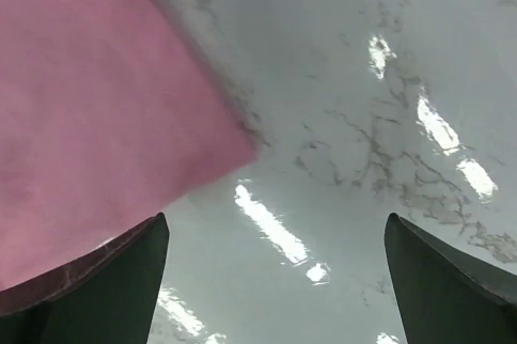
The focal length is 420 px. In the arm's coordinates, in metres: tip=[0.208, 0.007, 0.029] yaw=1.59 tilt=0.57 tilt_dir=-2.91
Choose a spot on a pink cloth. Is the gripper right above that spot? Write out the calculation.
Pink cloth: at (83, 119)
Where the gripper would land: (281, 206)
Offset right in the image: about -0.076 m
Offset up in the image: about 0.033 m
Image right, in the arm's axes = (cos(yaw), sin(yaw)) = (cos(1.59), sin(1.59)) = (-0.019, 1.000)
Image up, in the arm's axes = (-sin(yaw), cos(yaw)) = (-1.000, -0.019)
Move = offset right * image right + offset up * image up = -0.076 * (-0.019, 1.000) + 0.033 * (-1.000, -0.019) = (-0.032, -0.077) m
New position = tip + move = (0.208, 0.007) + (-0.032, -0.077) = (0.176, -0.070) m
Distance to move = sqrt((-0.032)^2 + (-0.077)^2) = 0.083 m
Lined up (within 0.02 m)? 0.083 >= 0.02, so no
